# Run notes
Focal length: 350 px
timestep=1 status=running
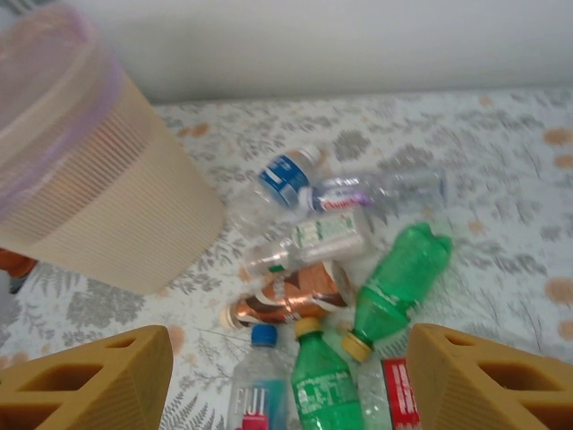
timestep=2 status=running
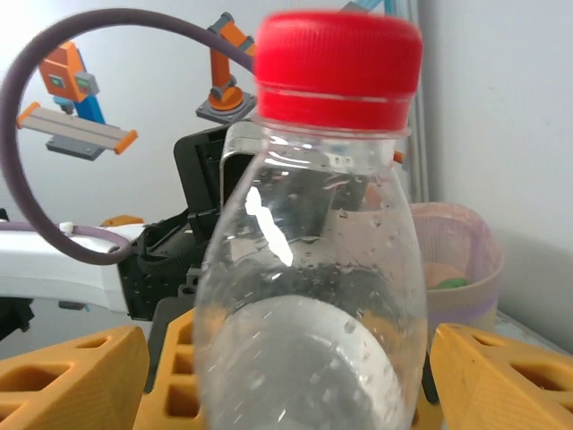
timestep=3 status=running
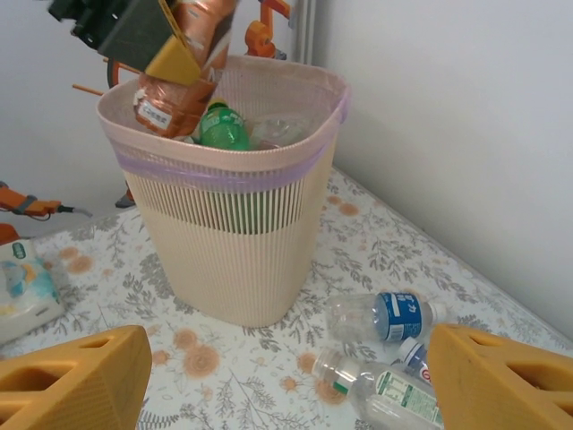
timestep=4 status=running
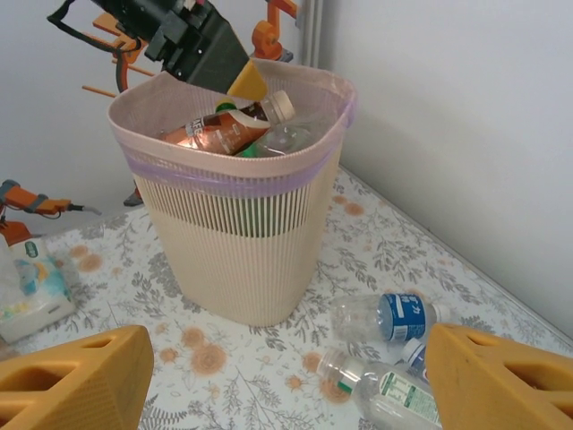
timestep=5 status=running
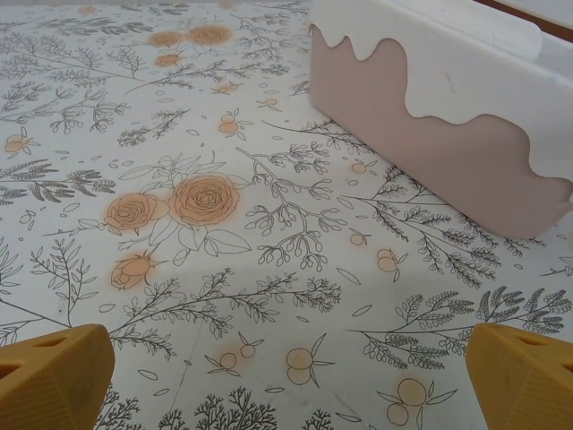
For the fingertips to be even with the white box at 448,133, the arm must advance 4.3 inches.
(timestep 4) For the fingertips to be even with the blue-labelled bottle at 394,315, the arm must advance 11.4 inches.
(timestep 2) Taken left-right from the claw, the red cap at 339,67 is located 0.4 inches to the right.
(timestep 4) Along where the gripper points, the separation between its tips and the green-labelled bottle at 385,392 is 7.7 inches.
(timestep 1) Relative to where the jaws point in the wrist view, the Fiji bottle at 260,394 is 9.7 inches down.
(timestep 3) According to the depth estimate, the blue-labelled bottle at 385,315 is 18.3 inches from the camera.
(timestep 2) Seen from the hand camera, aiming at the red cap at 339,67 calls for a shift up.
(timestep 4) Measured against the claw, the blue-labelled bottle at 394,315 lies right.
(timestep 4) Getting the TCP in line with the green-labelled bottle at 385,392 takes 4.3 inches to the right and 11.1 inches down.
